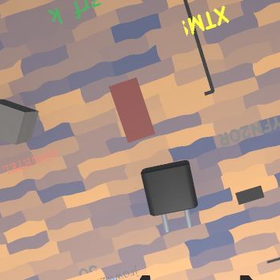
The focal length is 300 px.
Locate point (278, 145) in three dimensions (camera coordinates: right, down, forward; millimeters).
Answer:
(114, 5, 240)

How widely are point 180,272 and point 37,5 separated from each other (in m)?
0.251

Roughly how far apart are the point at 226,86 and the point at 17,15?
0.578 ft

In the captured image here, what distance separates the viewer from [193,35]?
23.7 cm

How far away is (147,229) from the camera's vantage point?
0.261m

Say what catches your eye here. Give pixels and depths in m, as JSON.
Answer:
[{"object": "plug", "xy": [170, 190], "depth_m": 0.238}, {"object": "block", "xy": [8, 121], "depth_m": 0.237}]

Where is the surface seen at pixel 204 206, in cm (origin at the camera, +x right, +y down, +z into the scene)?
(5.5, 5.6, 25.3)

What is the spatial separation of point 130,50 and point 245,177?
0.140 metres

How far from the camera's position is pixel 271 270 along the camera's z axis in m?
0.254

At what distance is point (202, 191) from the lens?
252mm

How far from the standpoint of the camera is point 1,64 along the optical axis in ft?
0.843

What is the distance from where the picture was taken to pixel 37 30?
250 mm

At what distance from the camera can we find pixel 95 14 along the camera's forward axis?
24.3 cm

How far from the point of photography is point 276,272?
25.4 cm

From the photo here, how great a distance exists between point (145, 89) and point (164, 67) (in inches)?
0.90
